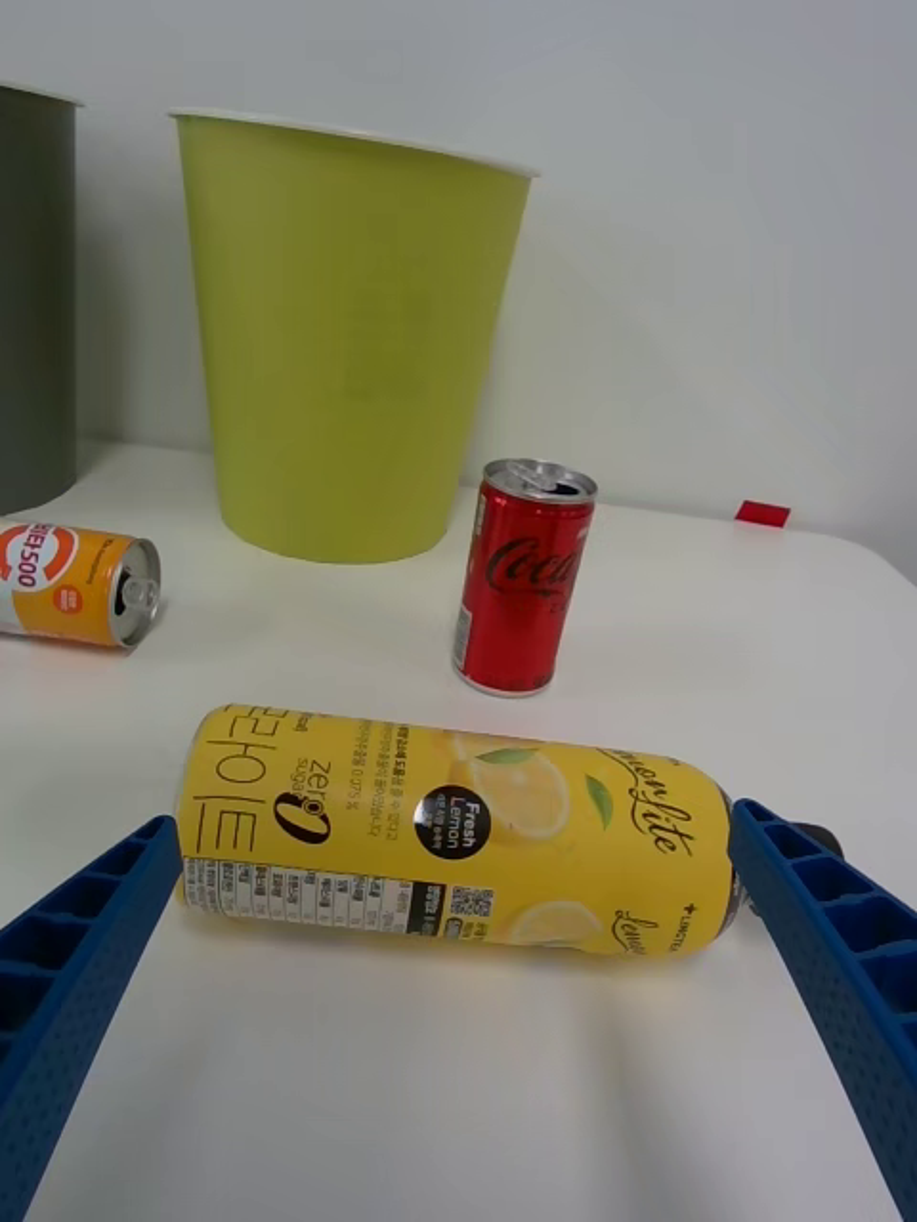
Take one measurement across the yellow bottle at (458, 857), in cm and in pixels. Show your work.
Physical size ~ 6.0 cm
Endpoints: (449, 936), (473, 733)
Size in the image = sqrt((473 - 449)**2 + (936 - 733)**2) = 204 px
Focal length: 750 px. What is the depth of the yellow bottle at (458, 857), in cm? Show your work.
Depth = focal length * physical size / size in the image = 750 * 6.0 / 204 = 22.1 cm
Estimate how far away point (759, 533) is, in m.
0.62
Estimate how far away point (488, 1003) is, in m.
0.22
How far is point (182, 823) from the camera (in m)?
0.20
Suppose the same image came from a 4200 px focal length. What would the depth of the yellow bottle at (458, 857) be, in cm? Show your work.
Depth = focal length * physical size / size in the image = 4200 * 6.0 / 204 = 123.5 cm
